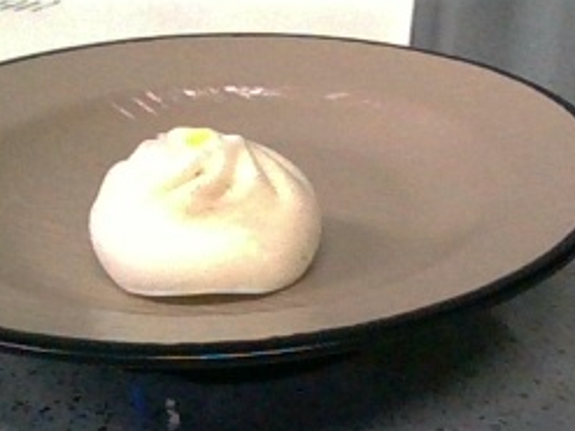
Operator: need width of the single bun
Answer in millimeters. Tell me briefly.
Robot: I'd estimate 58 millimeters.
Operator: For the single bun and the black-rimmed plate, which is farther from the camera? Tell me briefly.
Robot: The black-rimmed plate, by depth.
